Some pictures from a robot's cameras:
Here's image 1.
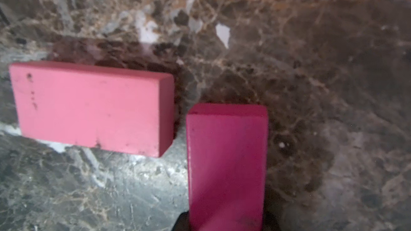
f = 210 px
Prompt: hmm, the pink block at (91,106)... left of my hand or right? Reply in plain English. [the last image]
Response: I'm going with left.

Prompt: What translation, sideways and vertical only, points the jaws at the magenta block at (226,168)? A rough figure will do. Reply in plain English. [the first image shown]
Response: Just 0.00 meters right and 0.03 meters up.

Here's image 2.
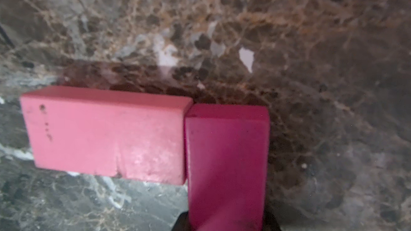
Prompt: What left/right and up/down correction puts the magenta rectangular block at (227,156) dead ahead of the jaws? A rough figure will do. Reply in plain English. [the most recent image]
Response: Go 0.00 meters right and 0.04 meters up.

